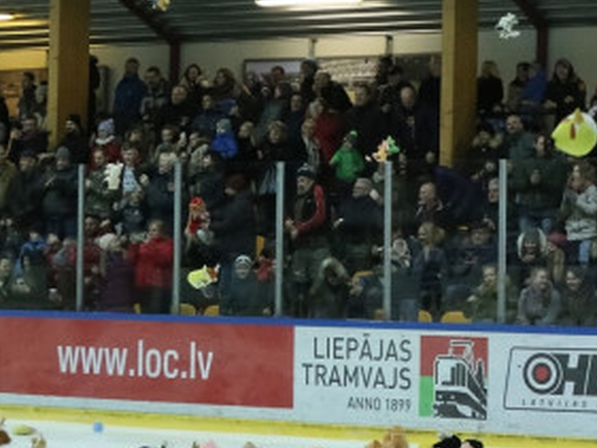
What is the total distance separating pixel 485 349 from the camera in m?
14.0

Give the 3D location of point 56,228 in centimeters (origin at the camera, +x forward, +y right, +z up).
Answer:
(1627, -222, -5)

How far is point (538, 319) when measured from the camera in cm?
1374

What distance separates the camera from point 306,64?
18.4m

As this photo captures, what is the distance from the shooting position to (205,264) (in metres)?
15.4

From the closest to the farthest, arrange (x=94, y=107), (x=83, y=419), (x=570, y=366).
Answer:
(x=570, y=366) < (x=83, y=419) < (x=94, y=107)

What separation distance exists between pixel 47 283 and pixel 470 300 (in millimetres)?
4408

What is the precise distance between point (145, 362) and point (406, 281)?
288 centimetres

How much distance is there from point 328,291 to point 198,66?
7.41 m

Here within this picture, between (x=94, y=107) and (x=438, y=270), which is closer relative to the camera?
(x=438, y=270)

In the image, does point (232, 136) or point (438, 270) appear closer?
point (438, 270)

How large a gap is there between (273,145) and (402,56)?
19.5 feet

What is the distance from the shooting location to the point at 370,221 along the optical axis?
47.6 ft

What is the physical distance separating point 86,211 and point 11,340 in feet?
5.41

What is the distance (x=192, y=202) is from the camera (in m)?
15.2

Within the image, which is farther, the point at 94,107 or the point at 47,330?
the point at 94,107

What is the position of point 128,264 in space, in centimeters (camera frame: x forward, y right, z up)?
(1585, -153, -37)

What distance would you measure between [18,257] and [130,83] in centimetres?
418

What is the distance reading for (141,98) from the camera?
20136mm

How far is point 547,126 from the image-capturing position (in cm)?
1682

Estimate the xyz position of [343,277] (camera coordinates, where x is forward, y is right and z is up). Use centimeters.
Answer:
(1474, 38, -45)

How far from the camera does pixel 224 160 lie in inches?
632

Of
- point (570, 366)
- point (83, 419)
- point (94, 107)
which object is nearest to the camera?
point (570, 366)
